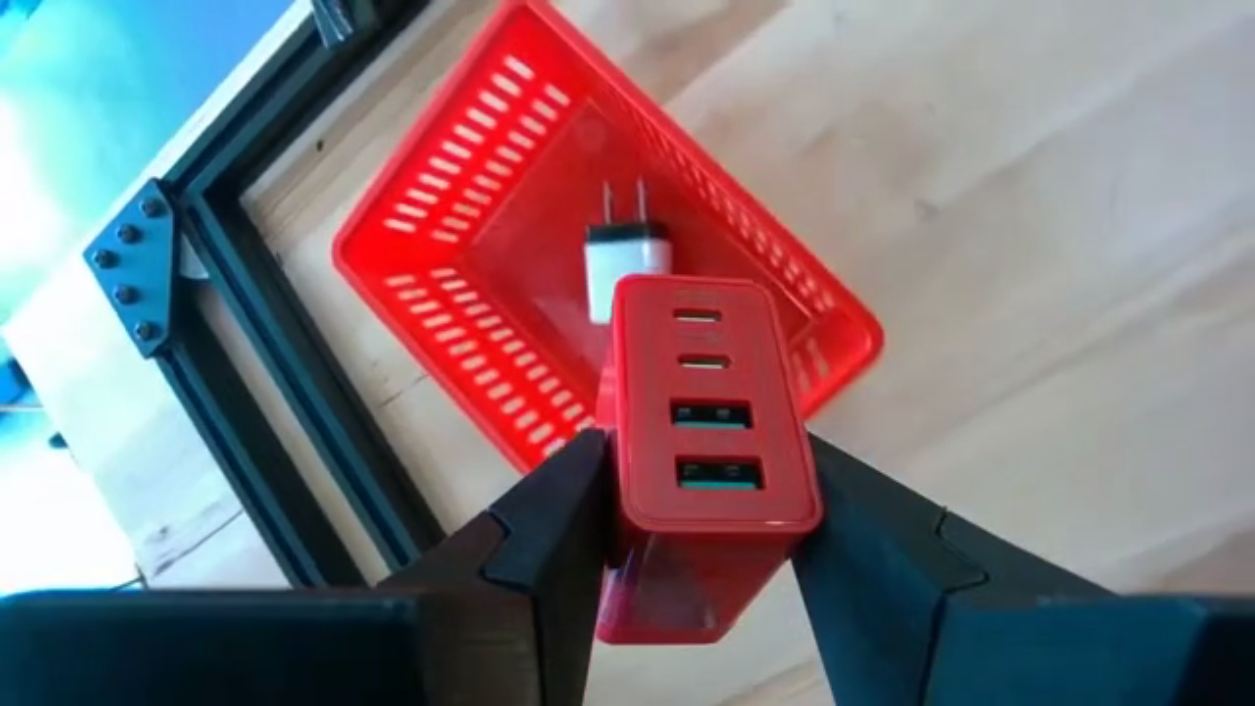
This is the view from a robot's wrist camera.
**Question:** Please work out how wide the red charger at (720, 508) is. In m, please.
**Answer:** 0.027

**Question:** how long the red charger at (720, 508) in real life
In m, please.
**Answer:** 0.064

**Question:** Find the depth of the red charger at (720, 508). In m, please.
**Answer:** 0.082

